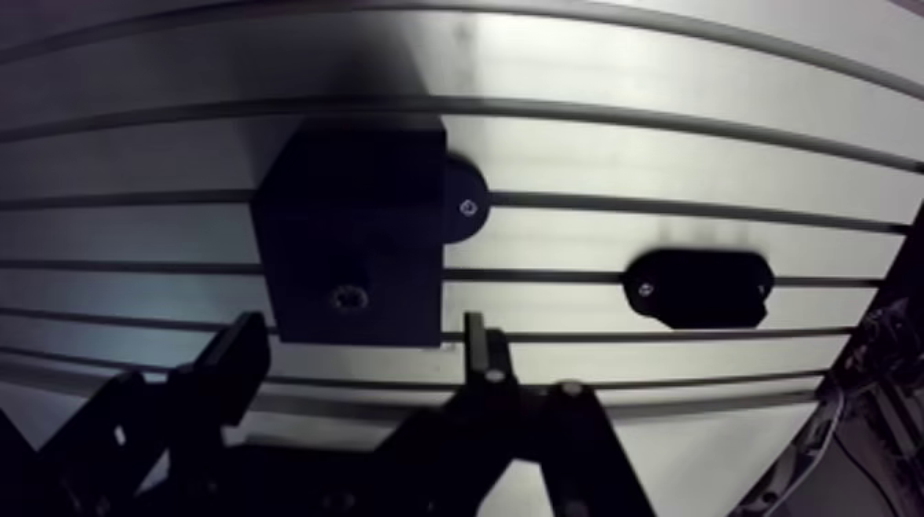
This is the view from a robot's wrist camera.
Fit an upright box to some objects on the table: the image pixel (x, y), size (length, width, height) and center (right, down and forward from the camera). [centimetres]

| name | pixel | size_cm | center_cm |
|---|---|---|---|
| black plastic bracket | [678, 288] | [9.8, 3.3, 3.4] | [14.3, 1.7, 28.7] |

